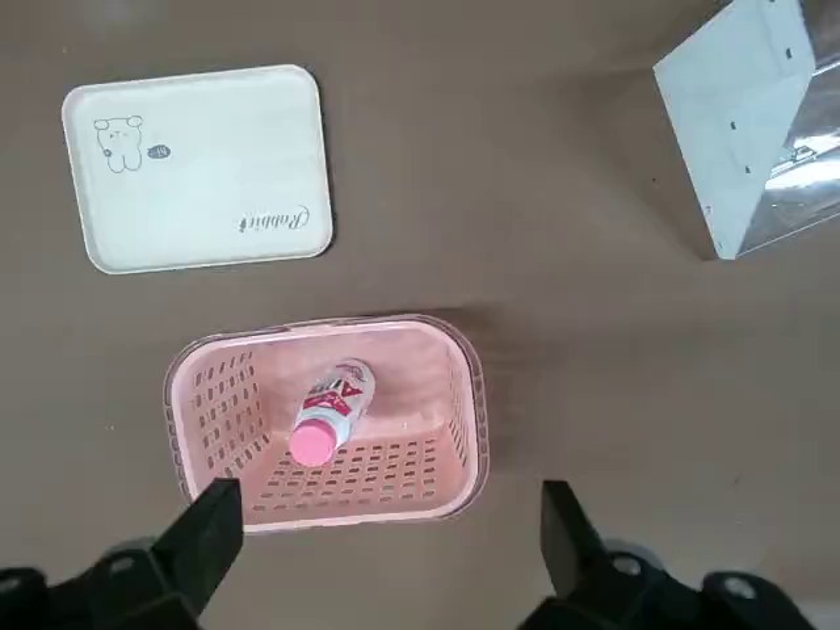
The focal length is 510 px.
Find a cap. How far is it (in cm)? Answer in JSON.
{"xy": [313, 442], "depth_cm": 44.2}
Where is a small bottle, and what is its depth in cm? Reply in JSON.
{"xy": [334, 406], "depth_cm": 48.3}
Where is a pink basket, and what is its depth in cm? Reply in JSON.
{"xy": [415, 458], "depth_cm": 59.2}
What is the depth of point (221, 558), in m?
0.126
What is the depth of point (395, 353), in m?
0.629
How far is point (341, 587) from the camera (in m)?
0.684
